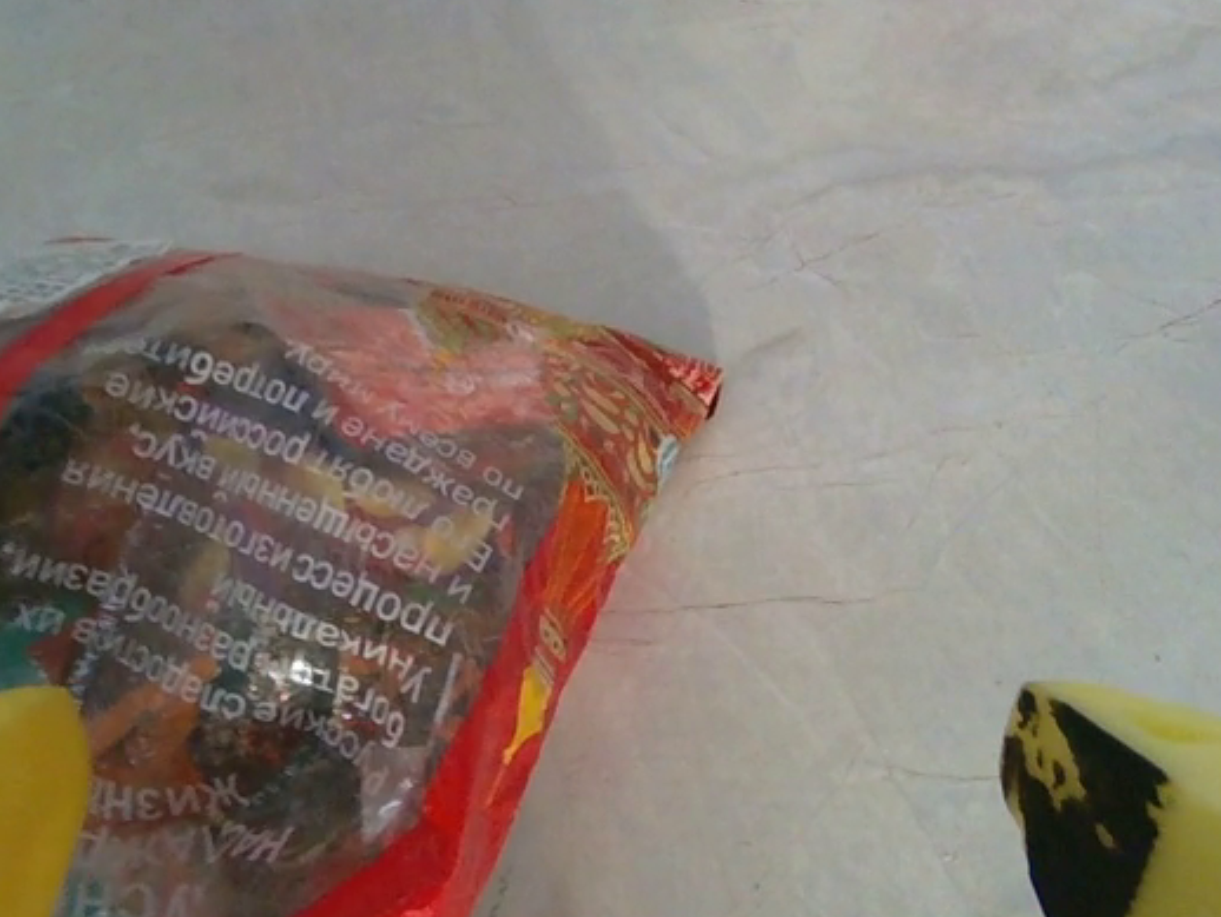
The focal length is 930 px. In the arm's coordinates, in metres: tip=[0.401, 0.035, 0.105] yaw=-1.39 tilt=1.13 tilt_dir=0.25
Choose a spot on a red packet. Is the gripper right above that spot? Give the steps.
Red packet: at (260, 571)
Spot straight below the gripper: (621, 898)
Error right in the image ~ -0.046 m
Error up in the image ~ 0.035 m
Image right, in the arm's axes = (cos(yaw), sin(yaw)) = (cos(-1.39), sin(-1.39)) = (0.180, -0.984)
Image up, in the arm's axes = (-sin(yaw), cos(yaw)) = (0.984, 0.180)
Move = error right * image right + error up * image up = -0.046 * (0.180, -0.984) + 0.035 * (0.984, 0.180) = (0.026, 0.052) m
Target = tip + move = (0.401, 0.035) + (0.026, 0.052) = (0.427, 0.087) m
Length of the move = sqrt(0.026**2 + 0.052**2) = 0.058 m
Lined up (within 0.02 m)? 0.058 >= 0.02, so no
